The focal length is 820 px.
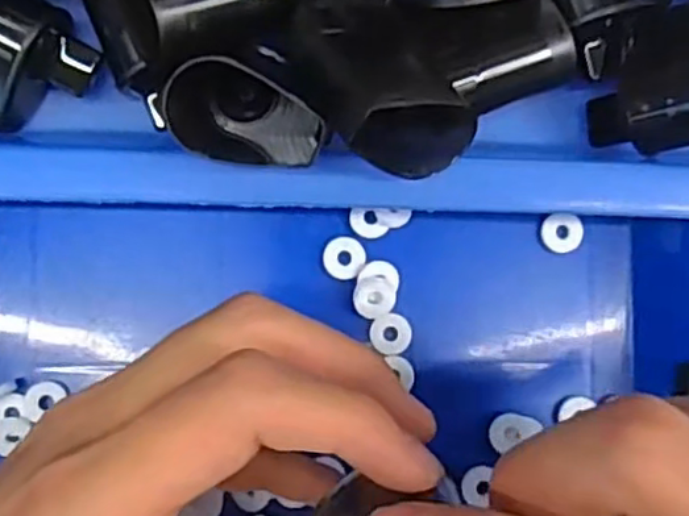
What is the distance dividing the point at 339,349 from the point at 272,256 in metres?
0.10

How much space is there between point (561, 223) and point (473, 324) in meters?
0.04

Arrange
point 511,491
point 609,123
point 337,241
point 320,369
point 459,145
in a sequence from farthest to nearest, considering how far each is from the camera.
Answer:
point 337,241, point 609,123, point 459,145, point 320,369, point 511,491

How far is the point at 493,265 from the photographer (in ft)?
0.91

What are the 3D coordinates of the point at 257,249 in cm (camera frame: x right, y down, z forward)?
(-2.9, -0.3, 27.4)

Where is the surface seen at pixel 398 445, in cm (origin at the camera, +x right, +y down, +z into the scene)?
(1.0, 3.6, 15.9)

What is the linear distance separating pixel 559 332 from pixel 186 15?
158 millimetres

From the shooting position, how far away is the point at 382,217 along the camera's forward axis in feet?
0.87

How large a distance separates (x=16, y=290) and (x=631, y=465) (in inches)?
7.70

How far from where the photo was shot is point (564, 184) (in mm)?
265

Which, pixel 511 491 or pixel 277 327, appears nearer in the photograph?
pixel 511 491

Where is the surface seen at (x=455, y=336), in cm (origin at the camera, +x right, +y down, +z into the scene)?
(3.7, 2.6, 27.6)

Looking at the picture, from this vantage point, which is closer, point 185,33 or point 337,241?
point 185,33

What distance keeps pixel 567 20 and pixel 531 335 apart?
0.338 feet

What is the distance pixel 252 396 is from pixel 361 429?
0.073 feet

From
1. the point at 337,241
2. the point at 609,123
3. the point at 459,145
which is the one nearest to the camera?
the point at 459,145

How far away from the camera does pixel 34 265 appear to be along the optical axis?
0.26m

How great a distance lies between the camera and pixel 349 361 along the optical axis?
18.2 centimetres

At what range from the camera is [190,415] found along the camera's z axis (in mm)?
152

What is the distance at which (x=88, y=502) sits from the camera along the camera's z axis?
0.483 feet

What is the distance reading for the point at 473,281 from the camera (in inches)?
10.87

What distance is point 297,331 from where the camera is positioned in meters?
0.18

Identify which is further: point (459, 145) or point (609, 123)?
point (609, 123)
